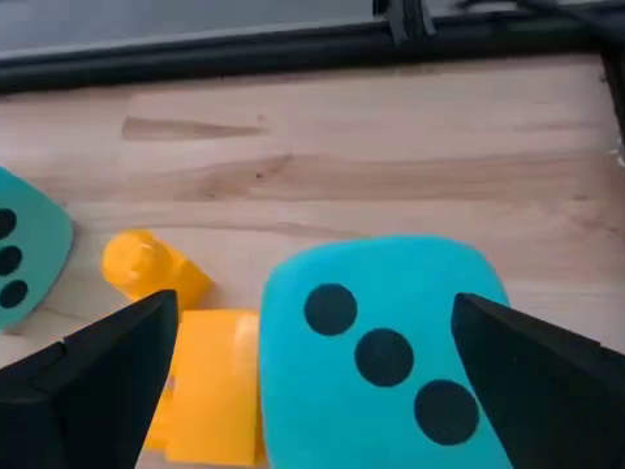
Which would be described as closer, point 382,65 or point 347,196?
point 347,196

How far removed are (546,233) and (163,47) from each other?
26.5cm

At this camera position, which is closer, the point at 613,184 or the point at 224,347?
the point at 224,347

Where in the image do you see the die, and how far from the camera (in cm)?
[383,352], 12.8 cm

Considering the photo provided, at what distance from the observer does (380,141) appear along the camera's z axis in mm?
254

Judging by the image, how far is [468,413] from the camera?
12.0 cm

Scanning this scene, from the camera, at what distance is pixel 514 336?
0.281 ft

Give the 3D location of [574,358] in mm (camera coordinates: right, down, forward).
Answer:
(43, 21, 73)

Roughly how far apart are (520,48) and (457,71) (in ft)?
0.119

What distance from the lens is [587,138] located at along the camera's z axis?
23.9cm

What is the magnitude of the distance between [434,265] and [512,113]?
0.509ft

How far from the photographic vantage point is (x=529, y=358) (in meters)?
0.082

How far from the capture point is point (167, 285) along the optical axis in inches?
7.61

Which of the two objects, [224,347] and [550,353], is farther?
[224,347]

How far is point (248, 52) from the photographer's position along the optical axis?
0.899 feet

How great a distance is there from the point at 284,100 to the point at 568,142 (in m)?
0.165

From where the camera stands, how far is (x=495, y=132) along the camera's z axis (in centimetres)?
24.8

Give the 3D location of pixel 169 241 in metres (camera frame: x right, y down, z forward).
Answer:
(-0.085, 0.004, 0.245)
